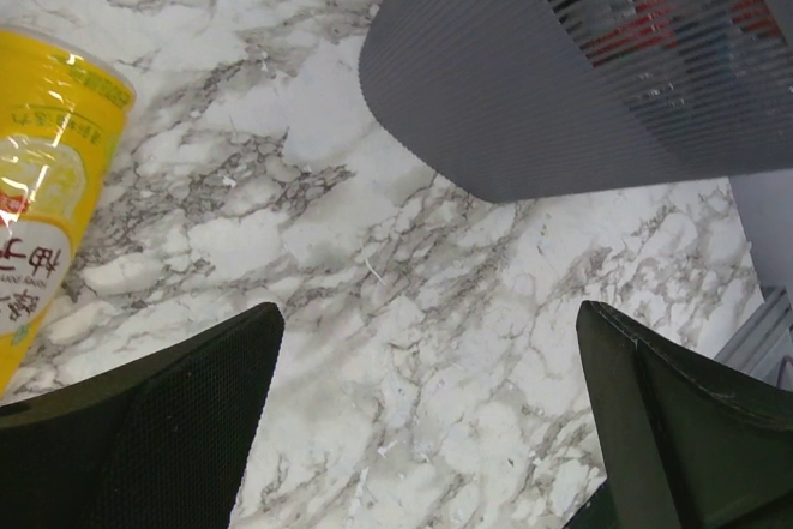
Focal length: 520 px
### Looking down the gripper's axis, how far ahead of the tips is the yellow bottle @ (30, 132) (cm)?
10.6

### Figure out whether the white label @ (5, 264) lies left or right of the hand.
left

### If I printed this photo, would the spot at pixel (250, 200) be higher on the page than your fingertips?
yes

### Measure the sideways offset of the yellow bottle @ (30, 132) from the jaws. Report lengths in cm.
left by 18.0

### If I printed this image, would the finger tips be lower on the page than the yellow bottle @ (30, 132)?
yes

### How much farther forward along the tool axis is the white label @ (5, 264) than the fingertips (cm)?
5.9

